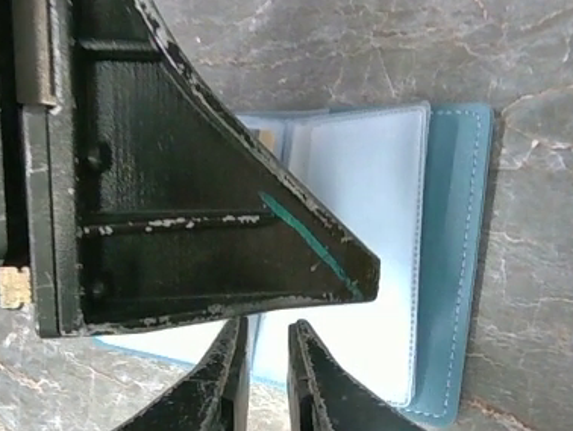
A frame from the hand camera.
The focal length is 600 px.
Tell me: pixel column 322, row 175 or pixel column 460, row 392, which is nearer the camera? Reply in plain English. It looks like pixel column 460, row 392 is nearer.
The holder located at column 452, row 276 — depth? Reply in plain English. Close to 19.4 cm.
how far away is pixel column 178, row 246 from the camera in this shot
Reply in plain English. About 14.2 cm from the camera.
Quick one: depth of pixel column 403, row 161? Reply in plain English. Roughly 20.8 cm from the viewpoint.
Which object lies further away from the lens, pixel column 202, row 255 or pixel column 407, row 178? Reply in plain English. That would be pixel column 407, row 178.
